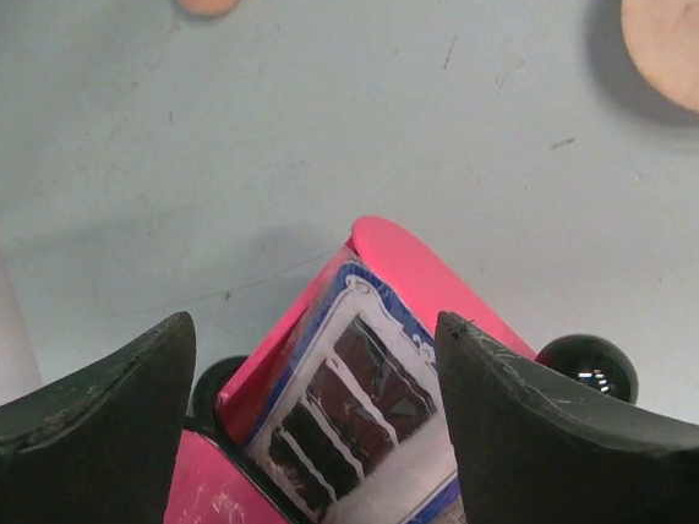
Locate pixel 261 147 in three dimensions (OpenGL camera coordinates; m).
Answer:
(-0.053, 0.068, -0.309)

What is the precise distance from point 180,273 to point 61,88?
6.52 inches

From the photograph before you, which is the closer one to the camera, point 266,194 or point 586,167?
point 586,167

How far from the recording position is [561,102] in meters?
0.236

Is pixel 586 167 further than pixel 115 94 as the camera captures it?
No

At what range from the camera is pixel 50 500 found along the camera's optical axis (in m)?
0.067

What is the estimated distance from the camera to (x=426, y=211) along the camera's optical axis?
27.4 centimetres

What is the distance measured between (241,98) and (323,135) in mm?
59

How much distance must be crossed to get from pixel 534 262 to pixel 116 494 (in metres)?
0.215

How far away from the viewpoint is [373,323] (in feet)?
0.572

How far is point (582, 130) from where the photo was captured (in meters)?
0.235

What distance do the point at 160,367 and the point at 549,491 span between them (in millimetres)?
80

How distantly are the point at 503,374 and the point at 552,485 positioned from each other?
0.081 ft

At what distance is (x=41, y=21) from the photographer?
0.367 m

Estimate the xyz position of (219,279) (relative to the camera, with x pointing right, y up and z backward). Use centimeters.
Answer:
(-8.7, -1.2, -34.6)

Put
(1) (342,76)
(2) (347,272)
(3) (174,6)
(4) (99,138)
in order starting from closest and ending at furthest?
(2) (347,272), (1) (342,76), (3) (174,6), (4) (99,138)

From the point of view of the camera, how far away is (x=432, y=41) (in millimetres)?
253

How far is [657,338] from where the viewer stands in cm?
24.1

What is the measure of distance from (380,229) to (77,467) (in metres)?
0.134

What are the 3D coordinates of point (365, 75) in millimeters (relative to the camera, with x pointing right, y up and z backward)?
(8, 96, -271)

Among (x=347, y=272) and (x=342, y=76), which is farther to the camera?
(x=342, y=76)

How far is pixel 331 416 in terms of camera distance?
197 millimetres

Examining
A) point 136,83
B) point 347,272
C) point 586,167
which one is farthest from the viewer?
point 136,83
